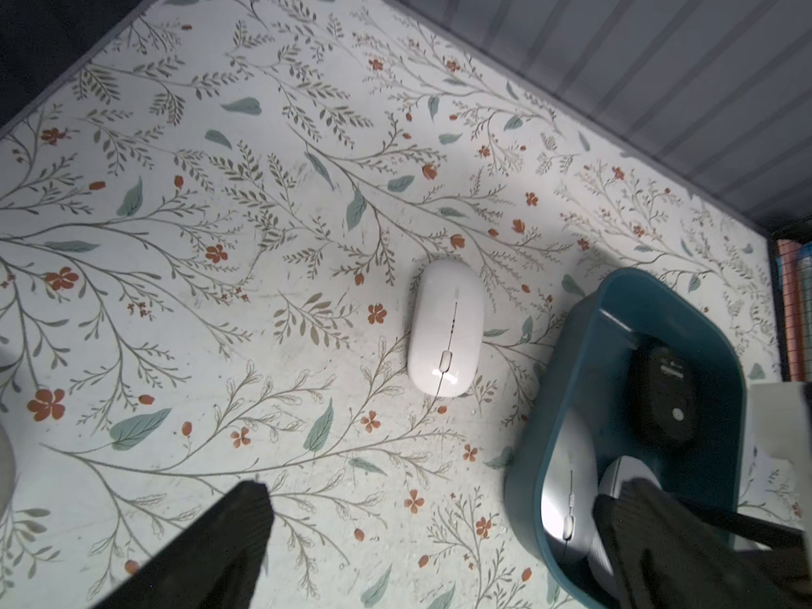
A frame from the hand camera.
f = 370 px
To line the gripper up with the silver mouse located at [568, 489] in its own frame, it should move 9.9 centimetres right and 16.7 centimetres down.
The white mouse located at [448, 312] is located 20.2 centimetres from the end effector's fingertips.
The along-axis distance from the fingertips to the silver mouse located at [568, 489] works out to 12.5 centimetres.
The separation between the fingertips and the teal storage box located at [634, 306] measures 32.5 centimetres.
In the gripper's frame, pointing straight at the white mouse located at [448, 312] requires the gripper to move down.
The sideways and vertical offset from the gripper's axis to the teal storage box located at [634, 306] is 19.0 centimetres right and 8.8 centimetres down.
